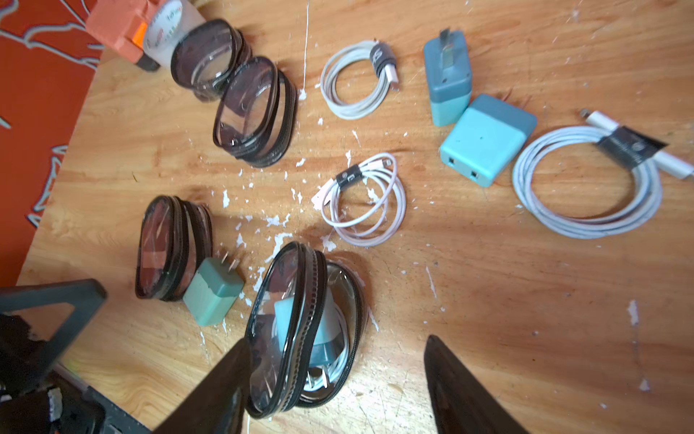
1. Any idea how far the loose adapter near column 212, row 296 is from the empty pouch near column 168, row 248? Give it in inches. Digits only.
2.5
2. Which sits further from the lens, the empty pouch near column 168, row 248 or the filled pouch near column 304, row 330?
empty pouch
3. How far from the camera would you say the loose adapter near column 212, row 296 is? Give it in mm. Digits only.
218
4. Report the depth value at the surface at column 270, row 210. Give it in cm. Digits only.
25.1
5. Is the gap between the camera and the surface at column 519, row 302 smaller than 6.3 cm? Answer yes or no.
no
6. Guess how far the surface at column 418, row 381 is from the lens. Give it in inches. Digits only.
6.5
